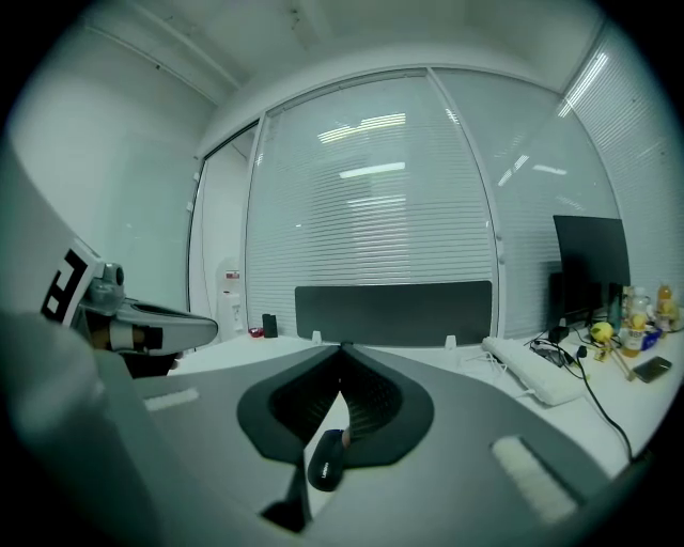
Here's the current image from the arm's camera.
### What is the depth value of the surface at 389,316?
57.3 centimeters

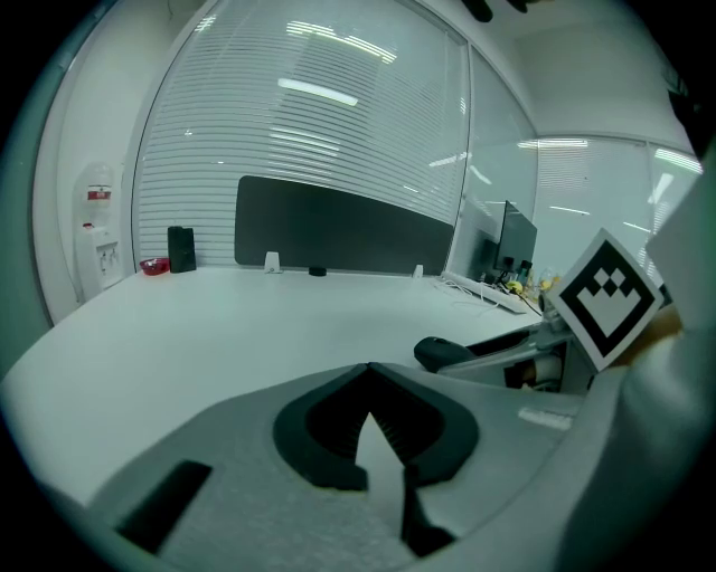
### What is the depth value of the mouse seen at 442,353?
17.1 centimeters

